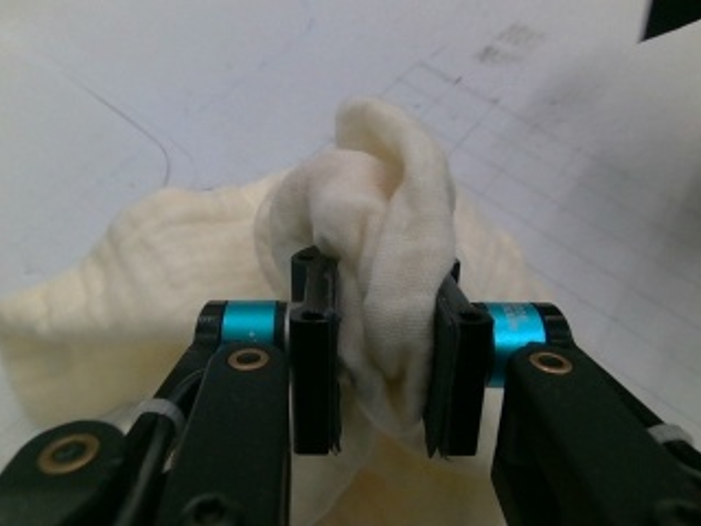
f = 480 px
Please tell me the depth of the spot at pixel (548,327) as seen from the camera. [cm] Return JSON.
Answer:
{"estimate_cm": 8.2}
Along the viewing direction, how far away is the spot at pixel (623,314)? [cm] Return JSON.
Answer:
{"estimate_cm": 19.6}
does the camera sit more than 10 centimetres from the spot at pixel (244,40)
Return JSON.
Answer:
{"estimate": true}
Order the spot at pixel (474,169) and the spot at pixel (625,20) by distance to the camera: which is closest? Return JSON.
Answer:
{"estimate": "spot at pixel (474,169)"}
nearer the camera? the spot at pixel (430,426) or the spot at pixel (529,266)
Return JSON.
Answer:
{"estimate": "spot at pixel (430,426)"}
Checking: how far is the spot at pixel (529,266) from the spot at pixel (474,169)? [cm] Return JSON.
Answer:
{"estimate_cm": 5.4}
